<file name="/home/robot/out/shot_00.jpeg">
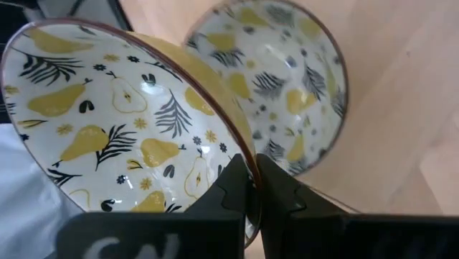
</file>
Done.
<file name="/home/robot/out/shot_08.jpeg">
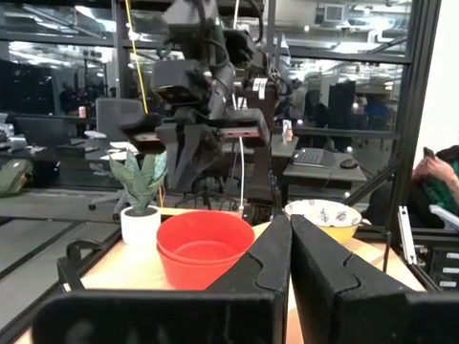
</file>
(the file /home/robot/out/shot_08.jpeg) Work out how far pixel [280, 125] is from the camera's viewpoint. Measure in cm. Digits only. 188.6
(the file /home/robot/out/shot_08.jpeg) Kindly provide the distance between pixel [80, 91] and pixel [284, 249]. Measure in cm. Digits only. 429.2
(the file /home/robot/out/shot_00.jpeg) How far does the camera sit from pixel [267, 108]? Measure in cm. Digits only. 20.0
